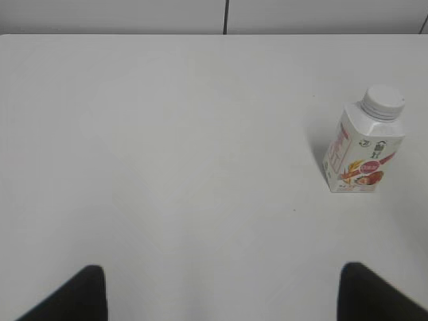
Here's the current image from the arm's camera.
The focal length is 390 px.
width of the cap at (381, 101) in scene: 1.3in
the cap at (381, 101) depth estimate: 13.4in
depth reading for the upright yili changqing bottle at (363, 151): 14.3in
